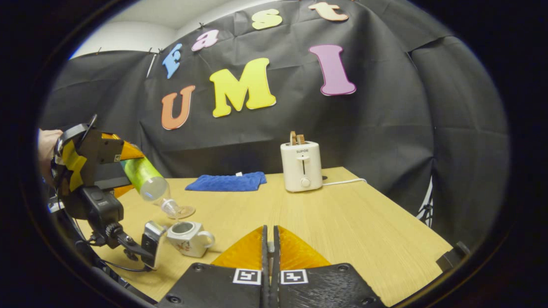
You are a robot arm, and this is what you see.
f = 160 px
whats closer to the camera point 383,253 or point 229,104 Point 383,253, I think.
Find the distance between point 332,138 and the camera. Around 0.733 m.
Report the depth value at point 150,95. 1.128 m from the camera.
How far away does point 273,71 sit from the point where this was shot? Looks like 0.747 m.
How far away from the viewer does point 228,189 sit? Roughly 0.615 m from the viewpoint.
